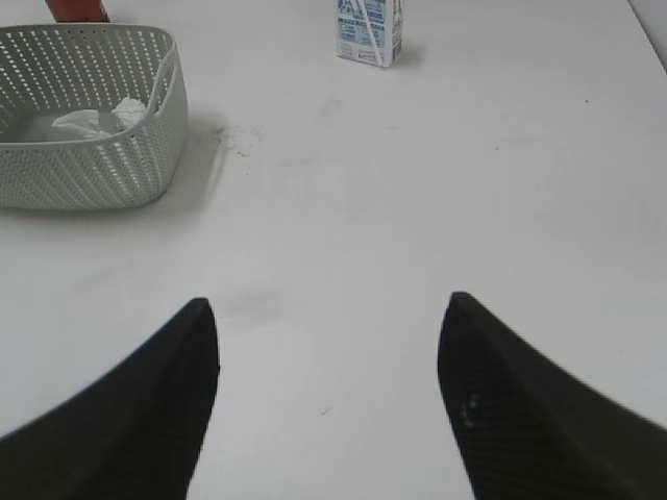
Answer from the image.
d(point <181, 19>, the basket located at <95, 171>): 31.8cm
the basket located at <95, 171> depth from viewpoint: 39.1cm
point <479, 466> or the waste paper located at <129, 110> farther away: The waste paper located at <129, 110>
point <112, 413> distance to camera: 7.4cm
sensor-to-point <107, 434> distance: 6.8cm
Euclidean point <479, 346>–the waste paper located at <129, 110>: 48.9cm
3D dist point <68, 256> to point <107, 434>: 40.5cm
